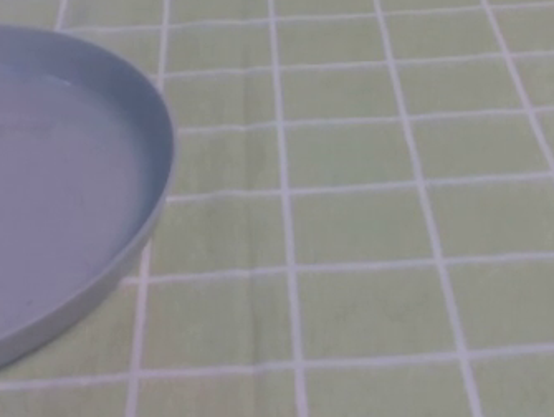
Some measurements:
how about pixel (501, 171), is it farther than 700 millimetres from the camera No
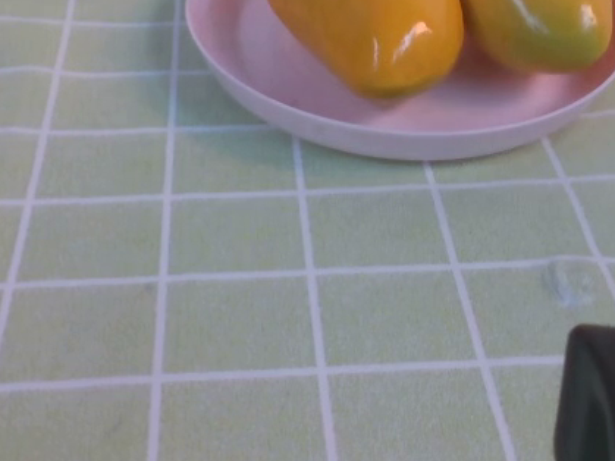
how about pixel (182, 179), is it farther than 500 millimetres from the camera No
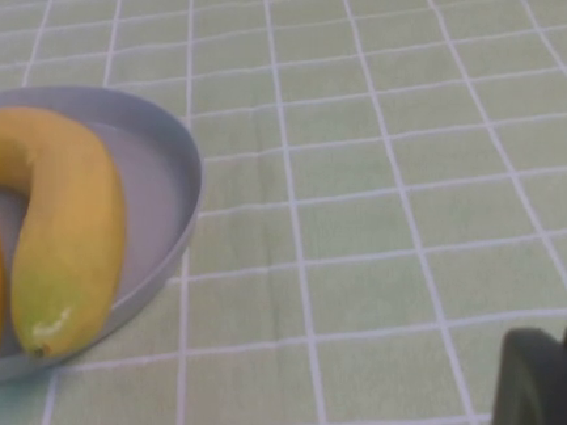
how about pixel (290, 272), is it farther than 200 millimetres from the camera Yes
